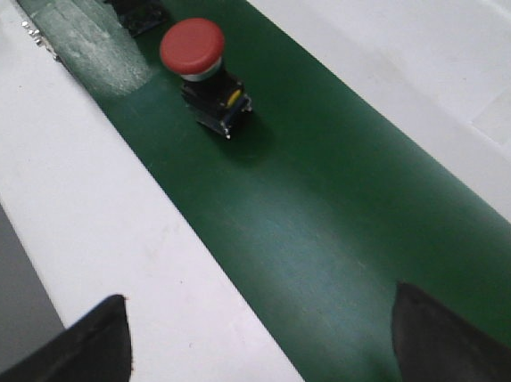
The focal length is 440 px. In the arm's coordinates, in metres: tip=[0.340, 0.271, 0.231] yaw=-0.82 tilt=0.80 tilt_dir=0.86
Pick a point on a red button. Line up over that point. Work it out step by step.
Red button: pixel (198, 68)
Going straight down, the gripper lands at: (295, 367)
Gap right in the image ≈ -0.044 m
Gap up in the image ≈ 0.152 m
Image right, in the arm's axes = (cos(yaw), sin(yaw)) = (cos(-0.82), sin(-0.82)) = (0.682, -0.731)
Image up, in the arm's axes = (-sin(yaw), cos(yaw)) = (0.731, 0.682)
Move = gap right · image right + gap up · image up = -0.044 · (0.682, -0.731) + 0.152 · (0.731, 0.682) = (0.081, 0.136) m
Goal = tip + move = (0.340, 0.271) + (0.081, 0.136) = (0.421, 0.407) m
Length of the move = √(0.081² + 0.136²) = 0.158 m
Lined up before moving (within 0.02 m)? 0.158 ≥ 0.02, so no
